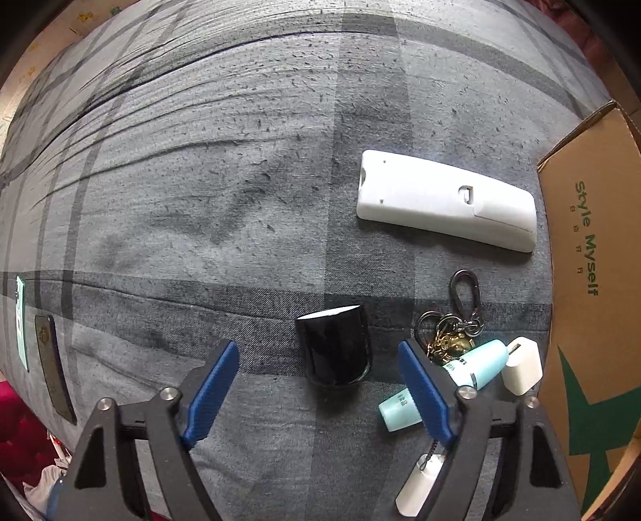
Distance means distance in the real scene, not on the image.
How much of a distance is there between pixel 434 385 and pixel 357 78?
0.206m

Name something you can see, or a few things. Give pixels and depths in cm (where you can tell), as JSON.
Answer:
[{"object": "small white stick", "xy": [419, 487]}, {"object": "glossy black cylinder", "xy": [335, 347], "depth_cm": 11.8}, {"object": "carabiner", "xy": [453, 321], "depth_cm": 13.6}, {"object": "white remote", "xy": [447, 200], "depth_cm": 12.6}, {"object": "white charger plug", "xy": [521, 367]}, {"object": "cardboard box", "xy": [589, 280]}]

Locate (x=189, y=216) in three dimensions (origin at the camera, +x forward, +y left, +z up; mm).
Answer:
(156, 90, 43)

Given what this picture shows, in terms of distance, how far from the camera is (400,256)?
0.463ft

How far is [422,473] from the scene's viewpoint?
0.118 meters

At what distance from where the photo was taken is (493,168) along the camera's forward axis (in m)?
0.134

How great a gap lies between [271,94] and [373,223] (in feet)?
0.429

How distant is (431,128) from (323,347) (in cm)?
16.3

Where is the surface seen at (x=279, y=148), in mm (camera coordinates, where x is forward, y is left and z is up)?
(150, 25, 87)

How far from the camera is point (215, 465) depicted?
0.139 meters

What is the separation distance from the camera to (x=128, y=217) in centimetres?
16.1

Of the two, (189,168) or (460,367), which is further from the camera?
(189,168)

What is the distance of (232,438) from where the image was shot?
0.462ft

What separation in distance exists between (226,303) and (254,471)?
0.128m

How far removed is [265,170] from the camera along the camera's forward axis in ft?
0.493

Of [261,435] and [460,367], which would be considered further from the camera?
[261,435]

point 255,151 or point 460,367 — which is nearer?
point 460,367

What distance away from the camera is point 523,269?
0.426ft
